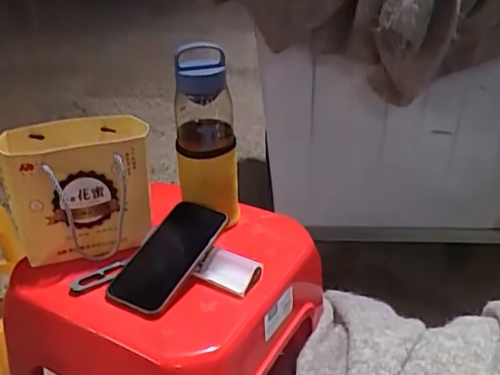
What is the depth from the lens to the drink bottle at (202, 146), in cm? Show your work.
Opposite edges: (216, 45), (227, 227)
True size across the line of sight ≈ 23.1 cm
Size in pixels = sqrt((227 - 216)^2 + (227 - 45)^2) = 182 px
Focal length ≈ 530 px
Distance from the camera = focal length * true size / size in pixels = 530 * 23.1 / 182 = 67.3 cm
